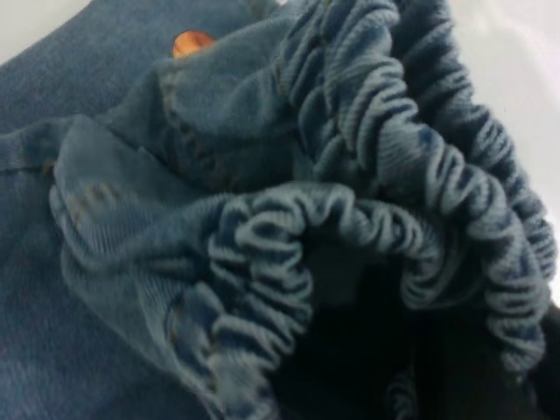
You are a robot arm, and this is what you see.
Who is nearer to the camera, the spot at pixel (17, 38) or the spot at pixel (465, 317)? Going with the spot at pixel (465, 317).
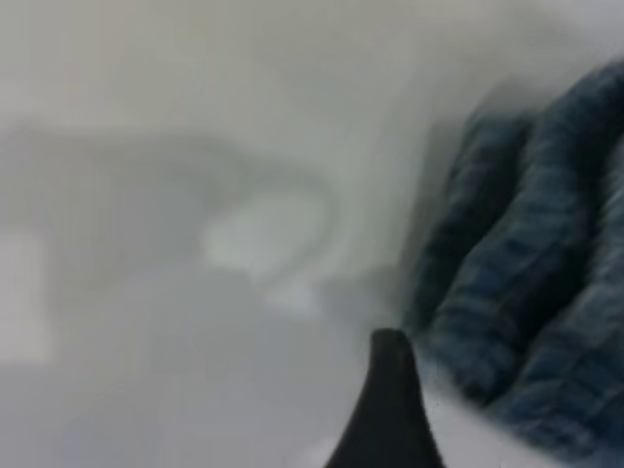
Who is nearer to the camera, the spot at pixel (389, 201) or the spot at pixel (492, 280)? Going with the spot at pixel (492, 280).
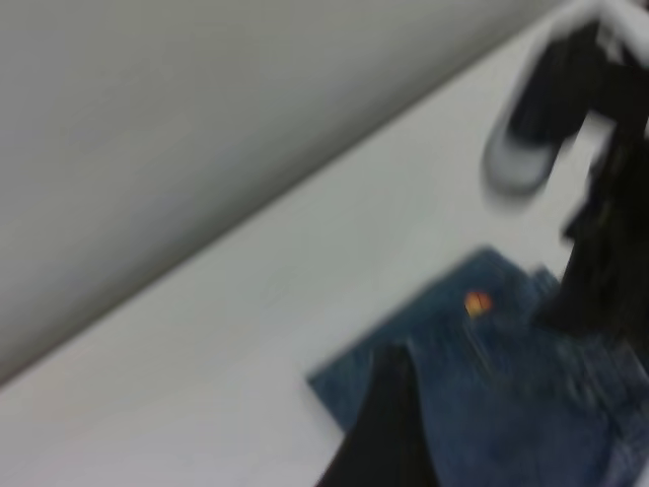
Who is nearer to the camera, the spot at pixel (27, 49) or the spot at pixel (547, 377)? Going with the spot at pixel (27, 49).
